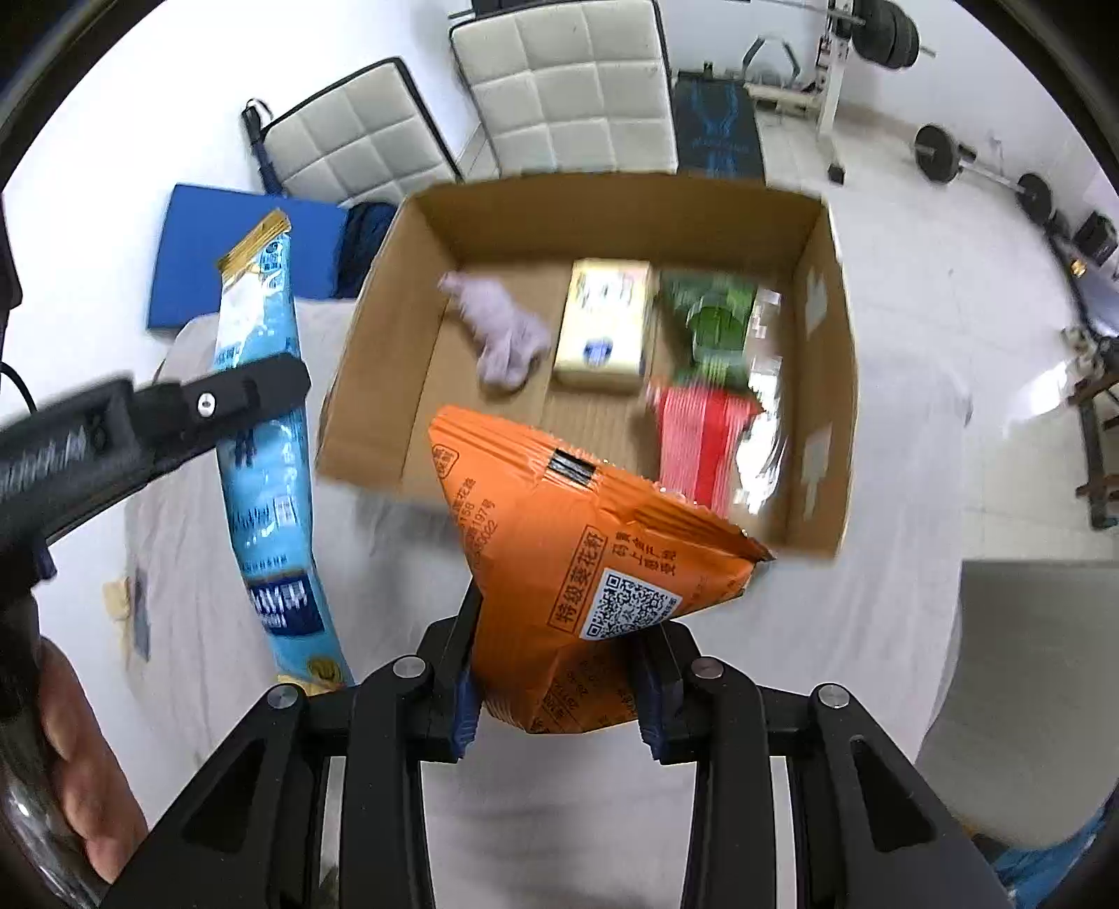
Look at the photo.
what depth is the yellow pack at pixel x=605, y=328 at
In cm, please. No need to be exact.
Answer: 30 cm.
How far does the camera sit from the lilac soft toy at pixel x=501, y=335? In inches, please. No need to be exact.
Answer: 13 in.
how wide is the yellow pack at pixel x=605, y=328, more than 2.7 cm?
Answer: Yes.
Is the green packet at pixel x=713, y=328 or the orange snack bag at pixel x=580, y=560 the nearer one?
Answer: The orange snack bag.
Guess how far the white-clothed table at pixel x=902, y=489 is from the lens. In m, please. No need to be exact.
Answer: 0.27 m.
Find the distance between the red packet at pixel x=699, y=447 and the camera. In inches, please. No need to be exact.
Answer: 11 in.
